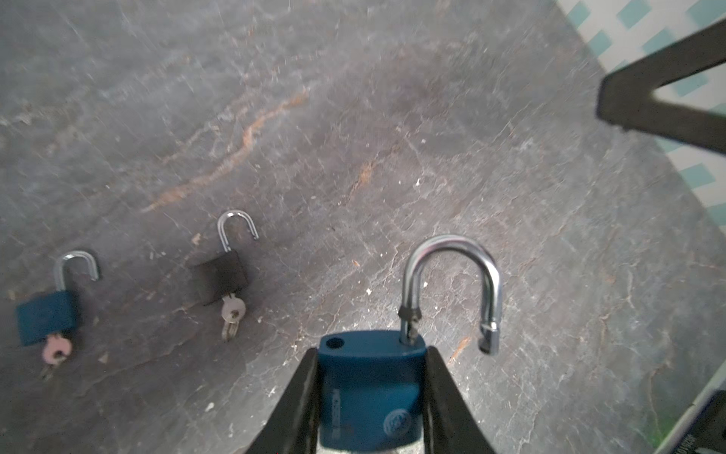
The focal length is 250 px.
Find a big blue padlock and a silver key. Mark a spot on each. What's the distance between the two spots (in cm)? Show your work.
Big blue padlock: pixel (371, 363), depth ≈ 8.3 cm
Silver key: pixel (233, 305), depth ≈ 18.9 cm
Offset across the image ≈ 10.3 cm
Depth offset = 18.9 - 8.3 = 10.6 cm
Straight-line distance = √(offset across the image² + depth offset²) = √(10.3² + 10.6²) = 14.8 cm
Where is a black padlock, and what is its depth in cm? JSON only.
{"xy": [220, 278], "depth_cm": 18.8}
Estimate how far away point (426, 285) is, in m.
0.230
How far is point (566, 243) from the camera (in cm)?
27.7
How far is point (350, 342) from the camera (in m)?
0.089
